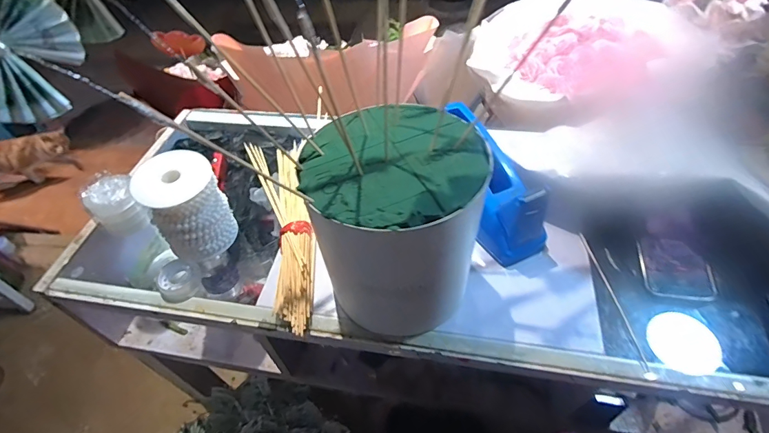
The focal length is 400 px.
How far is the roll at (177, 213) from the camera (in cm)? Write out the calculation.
Edge pixels: (153, 156), (224, 252)
Actual size ~ 15.2 cm
Size in the image = sqrt((224 - 153)**2 + (252 - 156)**2) = 119 px
Distance from the camera = focal length * actual size / size in the image = 400 * 15.2 / 119 = 51.1 cm
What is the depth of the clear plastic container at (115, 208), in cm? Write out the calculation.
Edge pixels: (97, 174), (129, 235)
Actual size ~ 9.7 cm
Size in the image = sqrt((129 - 97)**2 + (235 - 174)**2) = 69 px
Distance from the camera = focal length * actual size / size in the image = 400 * 9.7 / 69 = 56.2 cm
